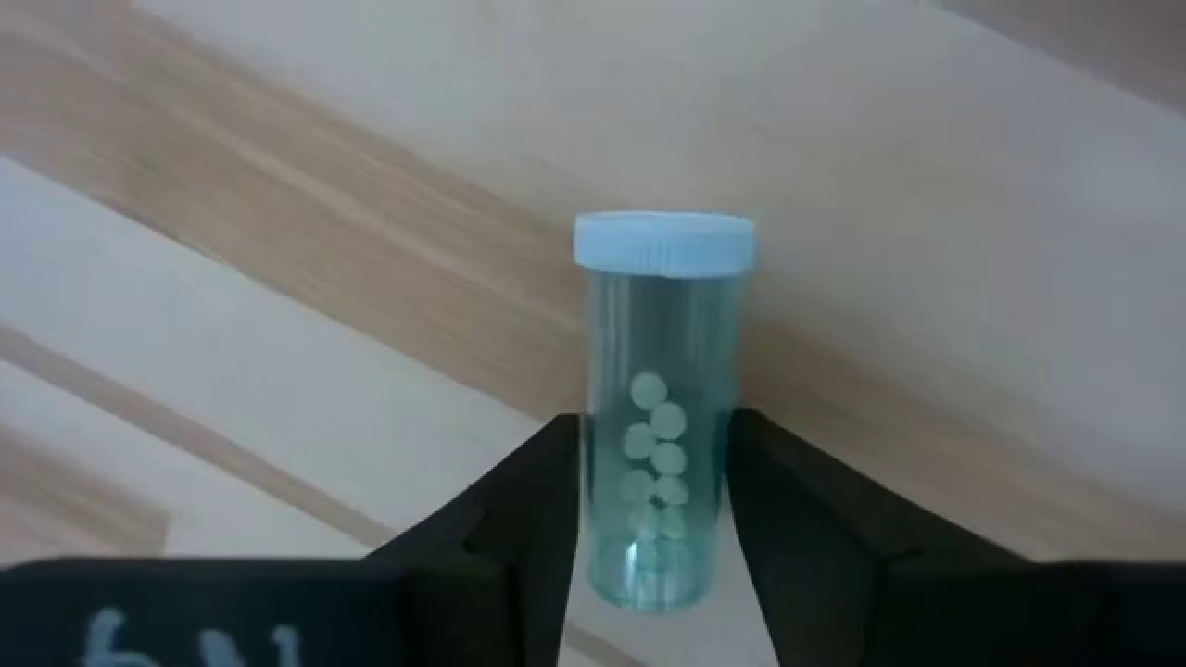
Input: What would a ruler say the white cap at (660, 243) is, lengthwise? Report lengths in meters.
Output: Approx. 0.027 m.
